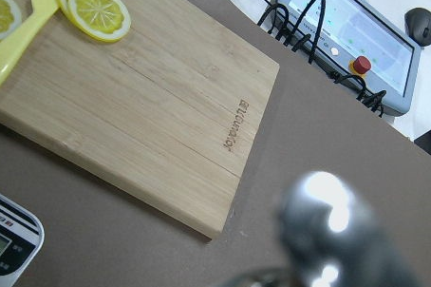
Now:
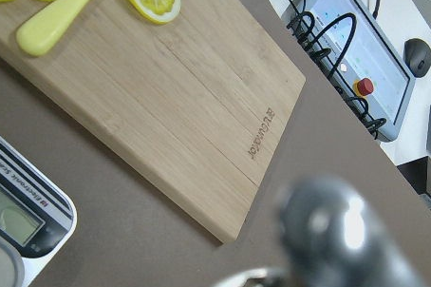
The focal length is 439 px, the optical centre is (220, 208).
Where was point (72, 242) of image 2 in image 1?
[45, 256]
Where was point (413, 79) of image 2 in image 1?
[418, 48]
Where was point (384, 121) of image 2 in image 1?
[384, 93]
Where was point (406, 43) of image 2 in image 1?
[406, 15]
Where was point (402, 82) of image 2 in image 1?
[405, 53]
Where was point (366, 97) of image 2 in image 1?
[365, 74]
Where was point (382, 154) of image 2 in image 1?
[387, 127]
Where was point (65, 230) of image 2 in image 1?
[33, 245]
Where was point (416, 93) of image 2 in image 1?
[425, 62]
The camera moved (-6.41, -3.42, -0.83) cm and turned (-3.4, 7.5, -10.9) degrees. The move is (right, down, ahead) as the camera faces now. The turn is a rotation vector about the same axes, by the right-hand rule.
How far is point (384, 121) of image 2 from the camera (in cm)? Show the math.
Match in image 1: (384, 93)
Lens distortion: small
Without the rotation = (384, 93) rotated by (3.4, -7.5, 10.9) degrees = (344, 97)
Shift in x = 344 - 384 = -40 px
Pixels from centre = 344 - 220 = 124 px
Depth = (focal length · move right - pixels from centre · move ahead) / shift = (439 · (-6.41) - 124 · (-0.83)) / (-40) = (-2813.99 - (-102.92)) / (-40) = -2711.07 / (-40) = 67.8 cm
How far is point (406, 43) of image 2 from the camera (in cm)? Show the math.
Match in image 1: (406, 15)
Lens distortion: small
Without the rotation = (406, 15) rotated by (3.4, -7.5, 10.9) degrees = (379, 27)
Shift in x = 379 - 406 = -27 px
Pixels from centre = 379 - 220 = 159 px
Depth = (focal length · move right - pixels from centre · move ahead) / shift = (439 · (-6.41) - 159 · (-0.83)) / (-27) = (-2813.99 - (-131.97)) / (-27) = -2682.02 / (-27) = 99.3 cm
